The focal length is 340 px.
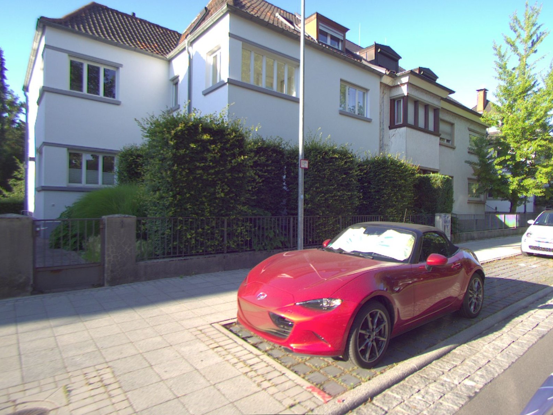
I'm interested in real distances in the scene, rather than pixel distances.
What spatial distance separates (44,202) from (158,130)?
7314 millimetres

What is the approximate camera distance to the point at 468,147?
21.0m

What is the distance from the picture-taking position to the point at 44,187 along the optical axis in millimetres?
11427

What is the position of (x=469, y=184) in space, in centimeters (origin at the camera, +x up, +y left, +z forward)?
(140, -1207, 2111)

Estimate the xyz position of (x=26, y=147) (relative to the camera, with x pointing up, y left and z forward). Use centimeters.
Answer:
(294, 1276, 1784)

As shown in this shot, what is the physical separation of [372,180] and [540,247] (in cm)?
528

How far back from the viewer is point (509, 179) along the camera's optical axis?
2139 centimetres

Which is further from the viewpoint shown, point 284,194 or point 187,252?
point 284,194

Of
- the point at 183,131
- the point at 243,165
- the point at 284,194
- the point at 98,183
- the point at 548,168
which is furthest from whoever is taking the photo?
the point at 548,168

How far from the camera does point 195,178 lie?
6721mm

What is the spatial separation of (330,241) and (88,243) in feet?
12.5

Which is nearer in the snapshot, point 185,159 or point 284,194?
point 185,159

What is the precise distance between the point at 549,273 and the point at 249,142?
301 inches

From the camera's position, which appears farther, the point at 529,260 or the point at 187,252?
the point at 529,260

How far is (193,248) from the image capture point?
22.4ft

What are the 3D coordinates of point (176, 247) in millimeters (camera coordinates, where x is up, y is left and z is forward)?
(-729, 1919, 6660)

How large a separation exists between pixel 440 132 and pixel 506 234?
5886 mm

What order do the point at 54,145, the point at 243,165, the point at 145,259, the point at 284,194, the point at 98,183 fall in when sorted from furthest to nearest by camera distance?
the point at 98,183, the point at 54,145, the point at 284,194, the point at 243,165, the point at 145,259

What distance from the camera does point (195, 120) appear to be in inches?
266

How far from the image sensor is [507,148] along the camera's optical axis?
22001 mm

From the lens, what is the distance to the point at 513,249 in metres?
11.2

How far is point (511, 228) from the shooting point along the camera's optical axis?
57.6 feet

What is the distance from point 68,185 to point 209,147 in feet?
25.3
